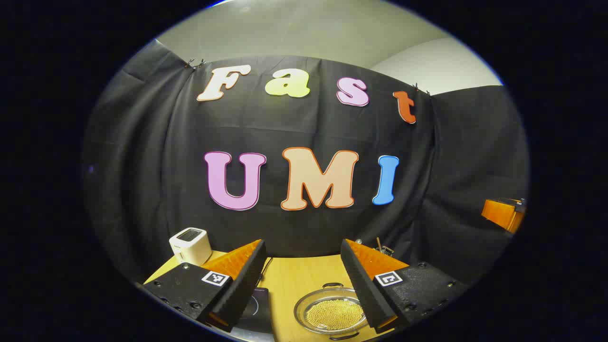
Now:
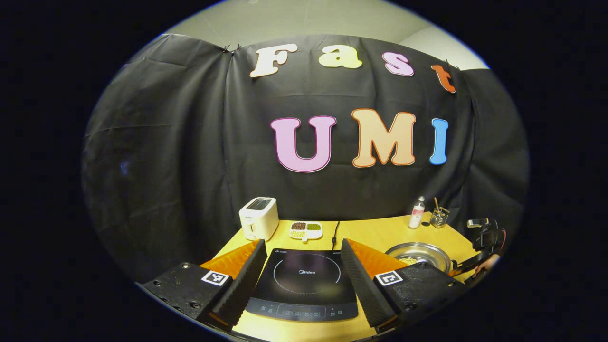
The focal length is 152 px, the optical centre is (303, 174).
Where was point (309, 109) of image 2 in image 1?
[243, 143]
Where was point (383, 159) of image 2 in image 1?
[316, 202]
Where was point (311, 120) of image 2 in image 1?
[242, 157]
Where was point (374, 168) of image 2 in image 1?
[305, 210]
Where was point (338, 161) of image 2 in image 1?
[267, 202]
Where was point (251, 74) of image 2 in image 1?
[198, 97]
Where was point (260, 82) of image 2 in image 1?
[203, 108]
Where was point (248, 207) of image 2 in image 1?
[178, 236]
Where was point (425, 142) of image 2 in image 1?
[367, 182]
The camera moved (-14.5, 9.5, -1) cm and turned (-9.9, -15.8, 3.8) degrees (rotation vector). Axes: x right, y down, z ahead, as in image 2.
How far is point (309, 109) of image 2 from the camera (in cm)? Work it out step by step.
In image 1: (243, 143)
Lens distortion: too large to triangulate
Depth by eye ≈ 68.1 cm
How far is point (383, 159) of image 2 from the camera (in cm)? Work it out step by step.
In image 1: (316, 202)
Lens distortion: too large to triangulate
Depth by eye ≈ 66.8 cm
